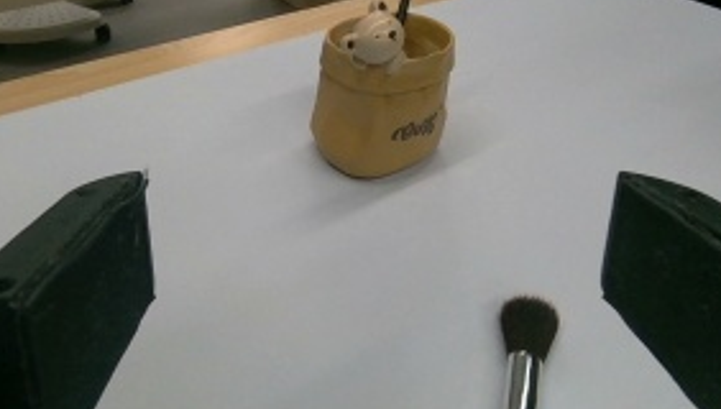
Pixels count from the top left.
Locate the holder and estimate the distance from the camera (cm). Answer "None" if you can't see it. (379,93), 30.2 centimeters
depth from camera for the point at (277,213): 31.6 centimeters
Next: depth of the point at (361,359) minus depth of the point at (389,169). -8.7 centimeters
